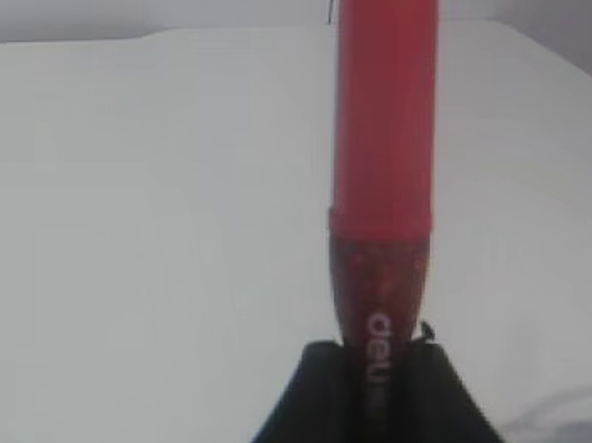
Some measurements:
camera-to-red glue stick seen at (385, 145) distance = 10.0 centimeters
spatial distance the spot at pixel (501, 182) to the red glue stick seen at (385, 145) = 53.2 centimeters
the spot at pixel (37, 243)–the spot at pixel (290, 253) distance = 14.6 centimeters
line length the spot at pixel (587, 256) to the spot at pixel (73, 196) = 33.5 centimeters
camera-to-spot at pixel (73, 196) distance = 53.8 centimeters
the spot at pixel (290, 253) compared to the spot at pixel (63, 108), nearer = the spot at pixel (290, 253)
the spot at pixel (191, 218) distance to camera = 52.9 centimeters
